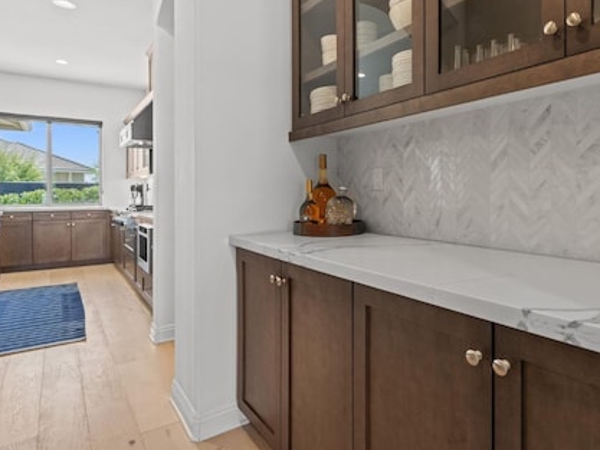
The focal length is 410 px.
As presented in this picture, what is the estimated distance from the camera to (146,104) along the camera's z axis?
14.1 ft

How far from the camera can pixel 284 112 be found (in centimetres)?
211

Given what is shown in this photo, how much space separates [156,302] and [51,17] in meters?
3.30

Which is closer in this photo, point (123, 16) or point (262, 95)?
point (262, 95)

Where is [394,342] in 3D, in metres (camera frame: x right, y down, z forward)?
(0.25, 0.30, 1.05)

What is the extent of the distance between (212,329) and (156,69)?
7.10ft

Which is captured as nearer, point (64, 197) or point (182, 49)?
point (182, 49)

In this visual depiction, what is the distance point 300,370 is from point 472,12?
1303mm

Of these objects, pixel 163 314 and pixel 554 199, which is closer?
pixel 554 199

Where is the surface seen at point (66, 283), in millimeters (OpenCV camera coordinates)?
(-2765, 689, 5467)

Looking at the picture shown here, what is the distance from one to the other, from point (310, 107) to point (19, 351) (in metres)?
2.81

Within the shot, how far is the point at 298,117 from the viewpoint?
203 cm

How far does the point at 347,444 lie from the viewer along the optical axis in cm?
124

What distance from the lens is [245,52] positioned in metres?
2.01

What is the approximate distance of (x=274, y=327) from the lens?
5.48ft

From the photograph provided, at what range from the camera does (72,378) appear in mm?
2768

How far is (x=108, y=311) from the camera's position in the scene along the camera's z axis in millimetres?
4228

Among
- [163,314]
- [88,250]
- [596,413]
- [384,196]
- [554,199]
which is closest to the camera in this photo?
[596,413]

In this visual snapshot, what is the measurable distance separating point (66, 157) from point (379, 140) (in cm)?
672

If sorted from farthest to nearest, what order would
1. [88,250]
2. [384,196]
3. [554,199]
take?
[88,250], [384,196], [554,199]

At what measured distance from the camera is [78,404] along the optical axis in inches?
96.2

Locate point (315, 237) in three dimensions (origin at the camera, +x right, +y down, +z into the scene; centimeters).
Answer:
(8, 5, 185)

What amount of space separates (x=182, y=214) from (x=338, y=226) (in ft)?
2.53
